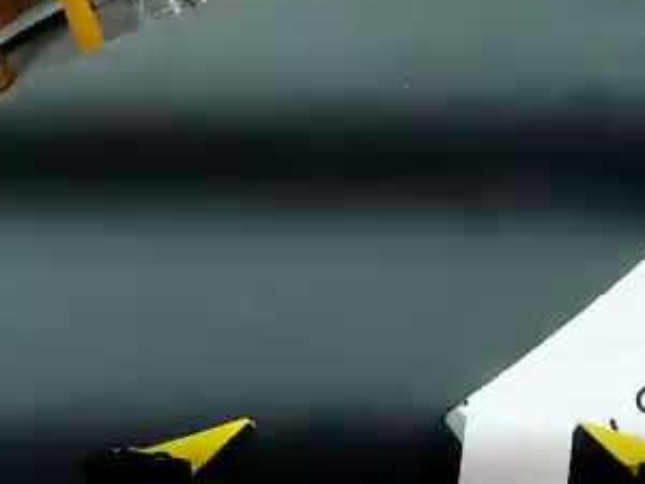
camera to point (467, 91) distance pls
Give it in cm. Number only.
35.8
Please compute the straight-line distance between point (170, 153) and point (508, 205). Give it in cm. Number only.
26.0
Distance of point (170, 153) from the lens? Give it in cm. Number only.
34.6
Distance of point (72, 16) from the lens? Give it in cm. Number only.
51.1
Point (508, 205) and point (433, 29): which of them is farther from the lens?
point (433, 29)
